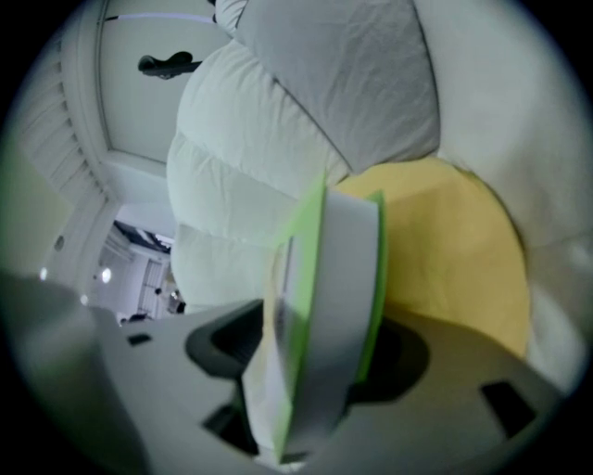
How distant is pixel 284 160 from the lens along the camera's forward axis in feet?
0.604

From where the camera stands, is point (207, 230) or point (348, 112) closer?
point (348, 112)

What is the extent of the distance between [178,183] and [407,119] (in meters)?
0.372

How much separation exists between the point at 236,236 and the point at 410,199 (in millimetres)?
277

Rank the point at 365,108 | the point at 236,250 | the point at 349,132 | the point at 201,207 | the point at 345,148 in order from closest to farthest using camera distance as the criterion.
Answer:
the point at 365,108, the point at 349,132, the point at 345,148, the point at 201,207, the point at 236,250

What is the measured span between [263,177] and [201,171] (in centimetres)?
11.7

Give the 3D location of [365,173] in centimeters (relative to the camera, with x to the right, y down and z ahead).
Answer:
(8.3, -7.8, 16.5)

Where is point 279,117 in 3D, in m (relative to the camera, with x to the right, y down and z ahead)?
(-0.027, -0.142, 0.144)

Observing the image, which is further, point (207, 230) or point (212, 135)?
point (207, 230)

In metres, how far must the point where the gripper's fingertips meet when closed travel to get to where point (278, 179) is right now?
0.173

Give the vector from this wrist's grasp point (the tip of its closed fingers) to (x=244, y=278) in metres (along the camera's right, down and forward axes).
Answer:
(-0.109, 0.041, 0.160)

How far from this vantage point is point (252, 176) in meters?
0.210

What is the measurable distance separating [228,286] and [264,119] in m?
0.298

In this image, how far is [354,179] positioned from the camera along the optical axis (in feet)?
0.596

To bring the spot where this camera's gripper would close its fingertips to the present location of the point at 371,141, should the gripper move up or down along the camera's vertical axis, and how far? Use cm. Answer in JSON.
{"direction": "up", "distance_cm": 15.2}

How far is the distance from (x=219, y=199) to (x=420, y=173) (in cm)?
28.1

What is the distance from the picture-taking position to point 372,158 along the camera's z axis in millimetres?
144

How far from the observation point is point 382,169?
14.2 centimetres

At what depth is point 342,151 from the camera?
0.169 meters

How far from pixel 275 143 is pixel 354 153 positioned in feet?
0.337

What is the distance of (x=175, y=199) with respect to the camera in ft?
0.803

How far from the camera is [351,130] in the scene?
0.130 meters

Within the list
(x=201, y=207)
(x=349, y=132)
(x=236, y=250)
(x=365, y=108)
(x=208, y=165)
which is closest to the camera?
(x=365, y=108)

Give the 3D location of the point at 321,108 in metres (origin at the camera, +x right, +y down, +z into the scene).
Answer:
(0.023, -0.139, 0.125)

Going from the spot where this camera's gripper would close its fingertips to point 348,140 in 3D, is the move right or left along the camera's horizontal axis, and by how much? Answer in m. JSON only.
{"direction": "right", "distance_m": 0.064}

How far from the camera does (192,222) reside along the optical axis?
0.262m

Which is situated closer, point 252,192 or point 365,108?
point 365,108
